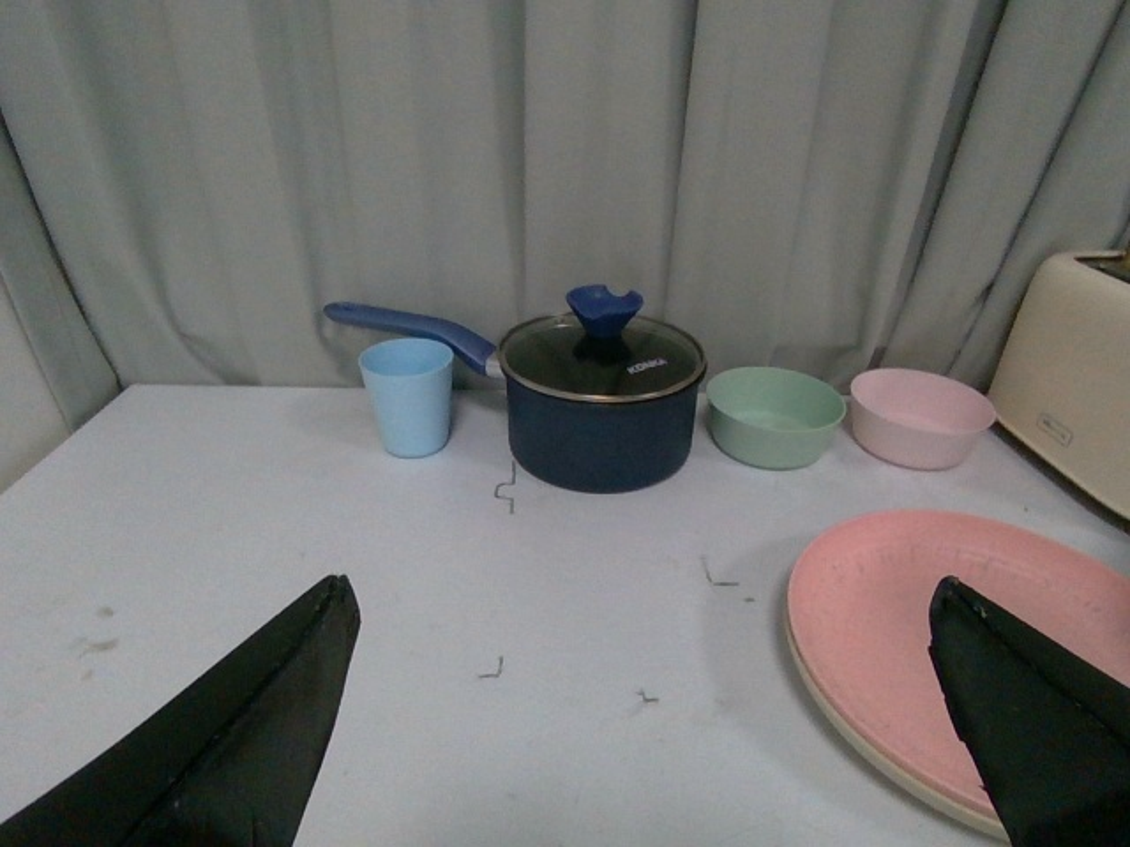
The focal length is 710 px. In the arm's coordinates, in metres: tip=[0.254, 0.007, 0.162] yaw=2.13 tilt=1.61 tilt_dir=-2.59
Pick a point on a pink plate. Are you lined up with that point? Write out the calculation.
Pink plate: at (866, 581)
Where the gripper would land if it went straight down: below the image
Error right in the image ≈ 0.199 m
Error up in the image ≈ 0.282 m
Image right, in the arm's axes = (cos(yaw), sin(yaw)) = (cos(2.13), sin(2.13)) = (-0.531, 0.848)
Image up, in the arm's axes = (-sin(yaw), cos(yaw)) = (-0.848, -0.531)
Move = error right × image right + error up × image up = 0.199 × (-0.531, 0.848) + 0.282 × (-0.848, -0.531) = (-0.345, 0.019) m
Target = tip + move = (0.254, 0.007) + (-0.345, 0.019) = (-0.091, 0.026) m
Distance to move = √((-0.345)² + 0.019²) = 0.346 m
Lined up (within 0.02 m)? 0.346 ≥ 0.02, so no
